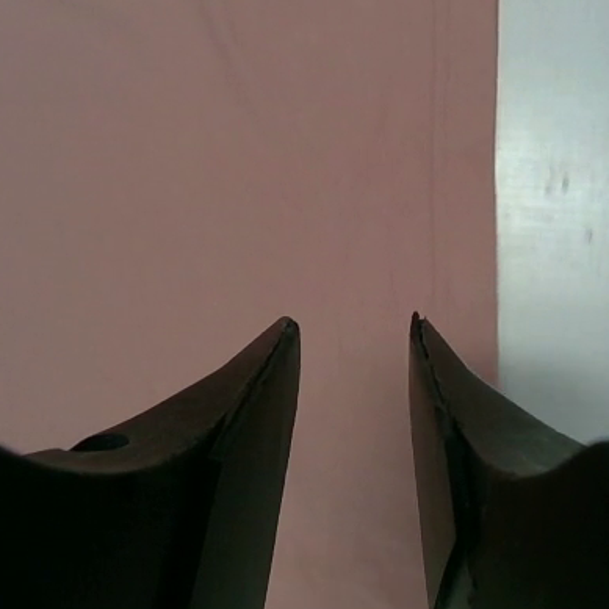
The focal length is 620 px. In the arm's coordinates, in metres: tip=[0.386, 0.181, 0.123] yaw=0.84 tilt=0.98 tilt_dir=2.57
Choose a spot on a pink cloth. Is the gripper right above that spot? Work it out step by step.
Pink cloth: pixel (188, 108)
Spot straight below the gripper: (423, 325)
Gap right in the picture ≈ -0.105 m
Gap up in the picture ≈ 0.096 m
Picture right, in the arm's axes = (cos(yaw), sin(yaw)) = (cos(0.84), sin(0.84)) = (0.667, 0.745)
Picture up, in the arm's axes = (-sin(yaw), cos(yaw)) = (-0.745, 0.667)
Move = gap right * picture right + gap up * picture up = -0.105 * (0.667, 0.745) + 0.096 * (-0.745, 0.667) = (-0.142, -0.014) m
Goal = tip + move = (0.386, 0.181) + (-0.142, -0.014) = (0.244, 0.167) m
Length of the move = sqrt((-0.142)^2 + (-0.014)^2) = 0.143 m
Lined up (within 0.02 m)? 0.143 >= 0.02, so no
